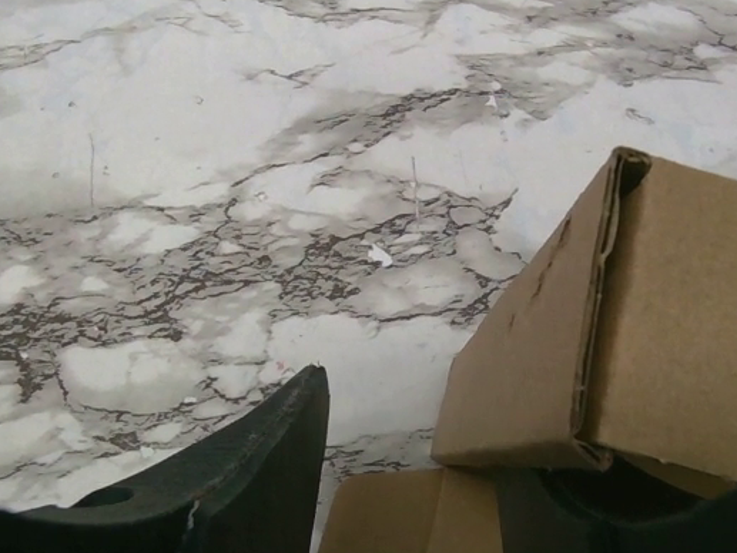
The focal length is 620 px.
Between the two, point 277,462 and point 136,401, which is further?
point 136,401

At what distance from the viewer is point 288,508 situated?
0.108m

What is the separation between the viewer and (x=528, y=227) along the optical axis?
0.216m

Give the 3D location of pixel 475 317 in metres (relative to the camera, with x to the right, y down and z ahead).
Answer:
(0.035, 0.013, 0.197)

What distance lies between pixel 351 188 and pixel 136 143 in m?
0.077

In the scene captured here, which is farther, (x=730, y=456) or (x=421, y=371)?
(x=421, y=371)

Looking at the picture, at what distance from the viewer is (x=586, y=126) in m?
0.241

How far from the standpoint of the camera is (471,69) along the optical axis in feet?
0.833

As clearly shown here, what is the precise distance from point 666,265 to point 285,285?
0.154 meters

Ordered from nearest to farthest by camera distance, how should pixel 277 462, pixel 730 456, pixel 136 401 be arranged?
1. pixel 730 456
2. pixel 277 462
3. pixel 136 401

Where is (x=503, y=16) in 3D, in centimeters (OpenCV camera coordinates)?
(6.0, -11.5, 27.1)

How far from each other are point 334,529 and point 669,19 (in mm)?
266

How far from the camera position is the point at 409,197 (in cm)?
22.0

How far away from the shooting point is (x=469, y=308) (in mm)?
199

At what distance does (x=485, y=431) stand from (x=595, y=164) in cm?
16.5

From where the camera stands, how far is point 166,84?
0.793ft

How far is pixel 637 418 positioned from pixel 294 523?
0.078m

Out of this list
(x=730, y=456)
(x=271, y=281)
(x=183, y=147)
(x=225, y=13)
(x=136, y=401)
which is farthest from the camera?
(x=225, y=13)

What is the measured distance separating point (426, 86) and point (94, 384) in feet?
0.525

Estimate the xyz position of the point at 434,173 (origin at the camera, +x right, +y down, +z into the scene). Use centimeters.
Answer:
(2.5, -3.8, 22.6)

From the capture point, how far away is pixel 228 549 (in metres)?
0.078

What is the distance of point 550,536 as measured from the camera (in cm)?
7.1

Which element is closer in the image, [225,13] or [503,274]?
[503,274]
